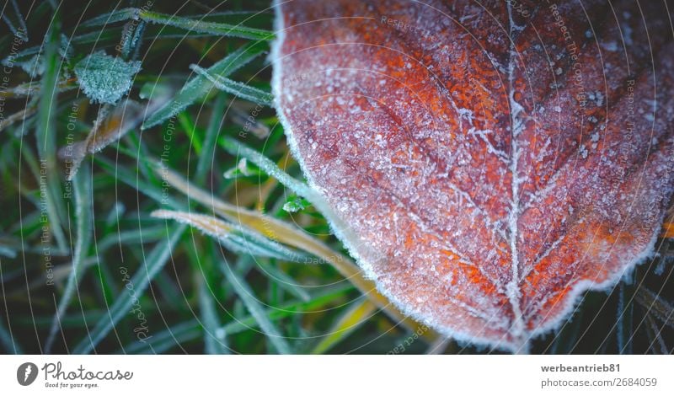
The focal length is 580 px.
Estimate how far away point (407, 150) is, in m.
0.10
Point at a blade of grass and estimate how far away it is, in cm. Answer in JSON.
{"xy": [294, 241], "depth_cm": 10.0}
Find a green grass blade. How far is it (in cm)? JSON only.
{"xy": [50, 135], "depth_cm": 10.1}
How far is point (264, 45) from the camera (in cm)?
9.8
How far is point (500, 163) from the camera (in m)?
0.10
